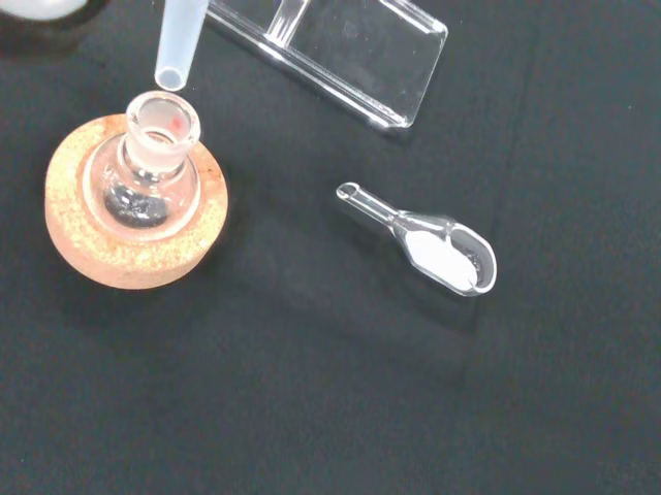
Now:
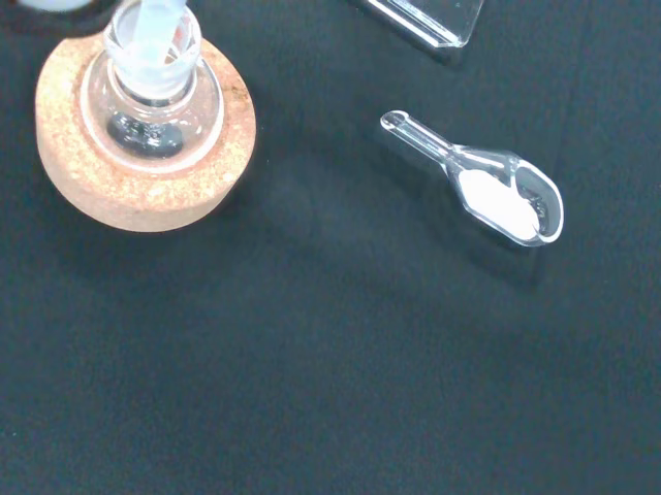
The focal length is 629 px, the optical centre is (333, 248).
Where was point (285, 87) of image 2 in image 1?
[255, 164]
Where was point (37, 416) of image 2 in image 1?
[41, 445]
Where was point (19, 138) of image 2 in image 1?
[30, 214]
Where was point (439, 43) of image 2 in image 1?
[388, 124]
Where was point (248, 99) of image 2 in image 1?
[221, 178]
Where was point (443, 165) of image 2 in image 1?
[391, 228]
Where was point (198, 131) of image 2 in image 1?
[181, 204]
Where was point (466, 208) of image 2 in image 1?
[412, 264]
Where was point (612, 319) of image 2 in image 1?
[546, 358]
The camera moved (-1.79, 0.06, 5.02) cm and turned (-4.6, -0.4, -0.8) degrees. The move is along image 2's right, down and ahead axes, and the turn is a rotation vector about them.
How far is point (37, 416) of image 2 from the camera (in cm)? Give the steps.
Same point in image 1: (41, 445)
Lens distortion: small
Corrected for the turn = (41, 445) rotated by (4.6, 0.4, 0.8) degrees = (50, 386)
Parallax in y = 386 − 416 = -30 px
Pixels from centre = 386 − 248 = 138 px
Depth = (focal length × move down − pixels from centre × move ahead) ÷ parallax = (629 × 0.06 − 138 × 5.02) ÷ (-30) = (37.74 − 692.76) ÷ (-30) = -655.02 ÷ (-30) = 21.8 cm
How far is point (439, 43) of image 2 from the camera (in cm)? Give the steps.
Same point in image 1: (388, 124)
Lens distortion: small
Corrected for the turn = (388, 124) rotated by (4.6, 0.4, 0.8) degrees = (396, 71)
Parallax in x = 396 − 439 = -43 px
Pixels from centre = 396 − 333 = 63 px
Depth = (focal length × move right − pixels from centre × move ahead) ÷ parallax = (629 × (-1.79) − 63 × 5.02) ÷ (-43) = (-1125.91 − 316.26) ÷ (-43) = -1442.17 ÷ (-43) = 33.5 cm
